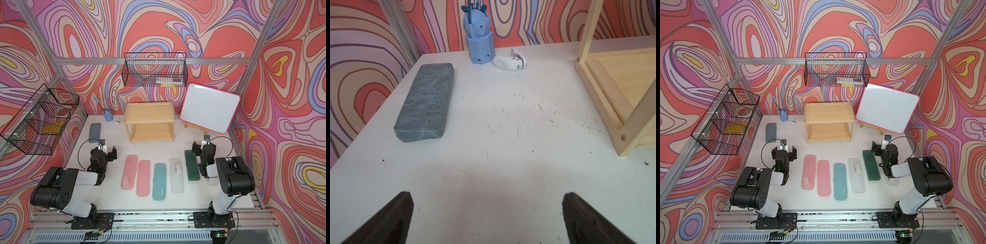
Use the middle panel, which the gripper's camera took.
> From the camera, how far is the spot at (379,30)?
346 mm
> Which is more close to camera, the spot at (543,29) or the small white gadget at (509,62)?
The small white gadget at (509,62)
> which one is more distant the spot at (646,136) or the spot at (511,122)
The spot at (511,122)
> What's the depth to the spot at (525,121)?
235 mm
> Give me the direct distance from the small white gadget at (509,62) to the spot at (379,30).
315 mm
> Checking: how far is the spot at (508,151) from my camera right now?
207 mm
